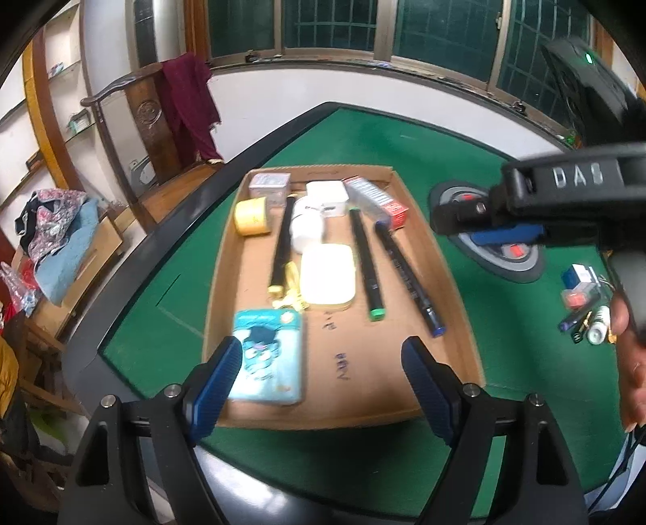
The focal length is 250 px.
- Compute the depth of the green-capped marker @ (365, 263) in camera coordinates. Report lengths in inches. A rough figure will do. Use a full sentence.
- In this image, the depth of the green-capped marker @ (365, 263) is roughly 10 inches.
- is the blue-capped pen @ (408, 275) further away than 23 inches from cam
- No.
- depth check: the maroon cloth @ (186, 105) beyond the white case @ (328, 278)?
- Yes.
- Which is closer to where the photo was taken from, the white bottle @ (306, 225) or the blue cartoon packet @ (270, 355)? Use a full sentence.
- Between the white bottle @ (306, 225) and the blue cartoon packet @ (270, 355), the lens is nearest to the blue cartoon packet.
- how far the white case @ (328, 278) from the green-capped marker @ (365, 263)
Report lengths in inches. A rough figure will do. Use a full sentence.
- distance from the white case @ (328, 278) to the green-capped marker @ (365, 263) is roughly 2 inches
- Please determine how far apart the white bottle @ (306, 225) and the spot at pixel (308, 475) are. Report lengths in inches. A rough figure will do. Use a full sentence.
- The distance from the white bottle @ (306, 225) to the spot at pixel (308, 475) is 9 inches.
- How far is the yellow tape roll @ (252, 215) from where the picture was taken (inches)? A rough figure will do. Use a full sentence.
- The camera's distance to the yellow tape roll @ (252, 215) comes out to 10 inches.
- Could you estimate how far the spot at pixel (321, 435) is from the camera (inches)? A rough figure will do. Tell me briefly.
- The depth of the spot at pixel (321, 435) is 6 inches.
